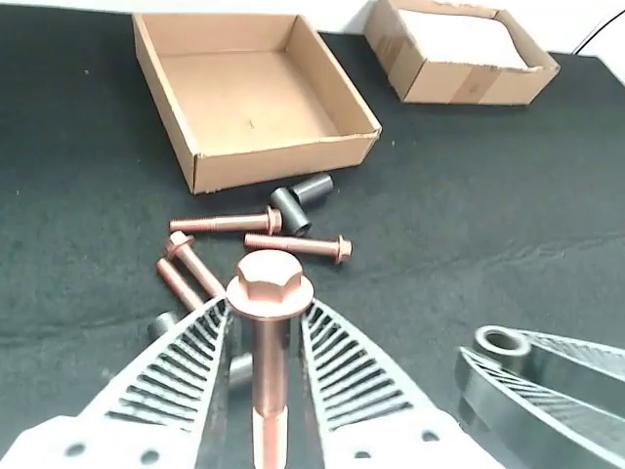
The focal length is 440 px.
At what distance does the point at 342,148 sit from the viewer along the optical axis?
0.345 metres

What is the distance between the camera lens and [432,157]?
419mm

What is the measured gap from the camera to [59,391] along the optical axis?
226mm

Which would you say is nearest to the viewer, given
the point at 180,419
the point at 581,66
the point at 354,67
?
the point at 180,419

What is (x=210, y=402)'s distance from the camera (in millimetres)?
86

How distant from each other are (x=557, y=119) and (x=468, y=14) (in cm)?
16.4

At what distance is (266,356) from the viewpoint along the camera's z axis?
0.366 feet

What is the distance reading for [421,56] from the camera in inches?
16.18

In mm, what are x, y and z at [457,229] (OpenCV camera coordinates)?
(124, -4, 376)

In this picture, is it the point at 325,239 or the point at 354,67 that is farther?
the point at 354,67

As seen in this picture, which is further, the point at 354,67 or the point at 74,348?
the point at 354,67

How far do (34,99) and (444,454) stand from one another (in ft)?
1.190

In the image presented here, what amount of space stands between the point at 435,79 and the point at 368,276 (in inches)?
9.03

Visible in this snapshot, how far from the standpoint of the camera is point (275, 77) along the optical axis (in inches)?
15.96

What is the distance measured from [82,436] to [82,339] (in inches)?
7.66

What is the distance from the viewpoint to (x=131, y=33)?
39.1 cm

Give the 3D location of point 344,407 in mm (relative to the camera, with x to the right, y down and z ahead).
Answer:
(6, 33, 83)

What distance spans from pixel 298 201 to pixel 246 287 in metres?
0.219

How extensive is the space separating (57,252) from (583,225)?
1.470 ft

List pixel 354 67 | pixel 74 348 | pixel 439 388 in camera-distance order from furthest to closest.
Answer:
pixel 354 67 > pixel 439 388 > pixel 74 348

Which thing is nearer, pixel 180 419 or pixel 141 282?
pixel 180 419

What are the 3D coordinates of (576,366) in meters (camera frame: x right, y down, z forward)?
(0.090, 0.045, 0.150)

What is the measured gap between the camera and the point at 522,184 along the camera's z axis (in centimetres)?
43.9
